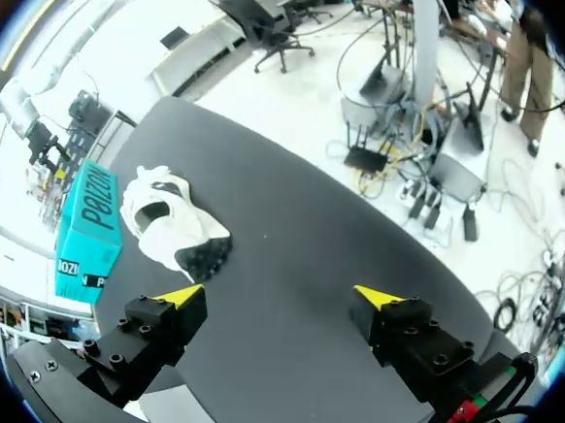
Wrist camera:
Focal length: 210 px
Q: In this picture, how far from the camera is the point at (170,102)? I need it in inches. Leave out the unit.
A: 24.3
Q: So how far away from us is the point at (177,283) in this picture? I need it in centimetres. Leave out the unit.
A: 28.7
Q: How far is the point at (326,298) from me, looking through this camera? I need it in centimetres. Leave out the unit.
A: 20.6
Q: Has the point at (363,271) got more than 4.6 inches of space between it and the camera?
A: yes
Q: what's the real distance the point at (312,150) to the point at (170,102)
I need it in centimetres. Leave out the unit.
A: 84.5
